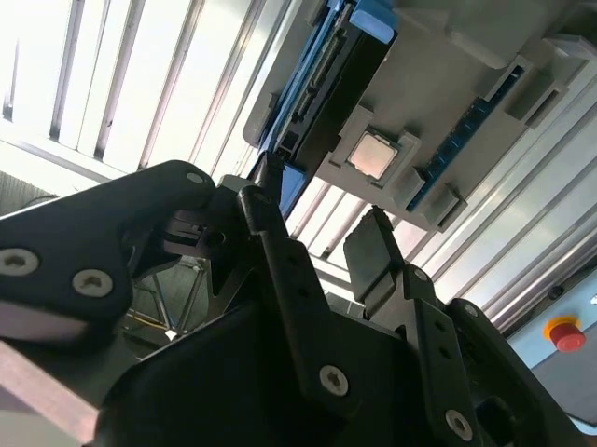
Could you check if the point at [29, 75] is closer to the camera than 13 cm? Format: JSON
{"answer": false}

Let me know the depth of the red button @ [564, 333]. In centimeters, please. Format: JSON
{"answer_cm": 37.3}

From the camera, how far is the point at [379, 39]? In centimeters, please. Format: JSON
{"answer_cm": 13.7}

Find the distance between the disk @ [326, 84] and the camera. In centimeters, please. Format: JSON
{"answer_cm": 15.3}

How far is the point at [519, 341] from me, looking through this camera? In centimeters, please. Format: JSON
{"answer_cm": 40.7}

